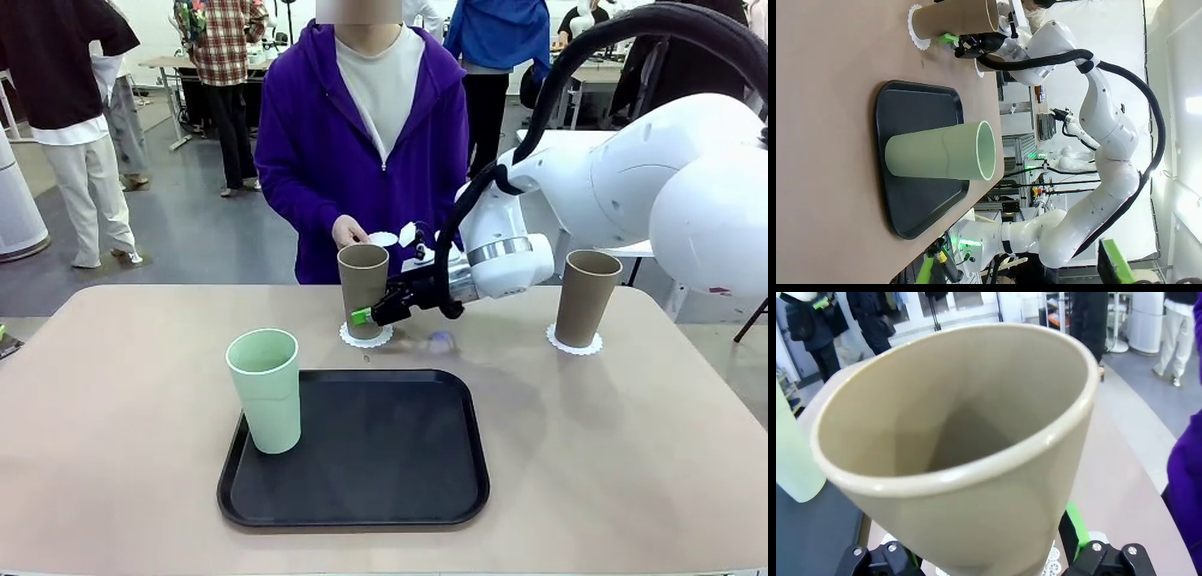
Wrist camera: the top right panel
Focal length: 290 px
How far does the mint cup @ (935, 151) extend at its longest? 17.7 cm
Tell me which of the tan cup @ (955, 15) and the mint cup @ (935, 151) sits nearer to the lens. the mint cup
For a 20 cm opening, is the mint cup @ (935, 151) narrow enough? Reply YES or NO. YES
